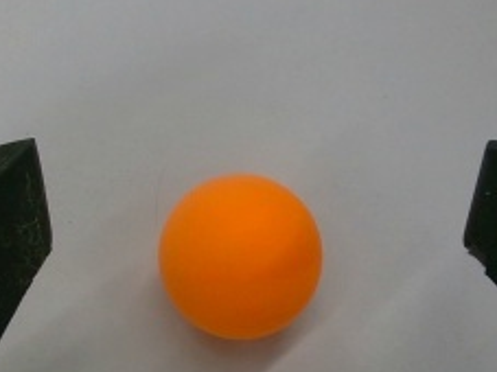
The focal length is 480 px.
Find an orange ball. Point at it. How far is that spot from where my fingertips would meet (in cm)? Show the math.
Where the fingertips would meet: at (248, 183), depth ≈ 10.8 cm
Orange ball: at (239, 239), depth ≈ 10.2 cm
Forward = object depth - fingertip depth = 10.2 - 10.8 = -0.6 cm
Right of the fingertips ≈ -0.2 cm
Down from the fingertips ≈ 1.2 cm
Distance = √(forward² + right² + down²) = √((-0.6)² + (-0.2)² + 1.2²) = 1.4 cm
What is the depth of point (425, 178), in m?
0.155
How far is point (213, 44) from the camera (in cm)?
17.6
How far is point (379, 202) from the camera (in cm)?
14.9
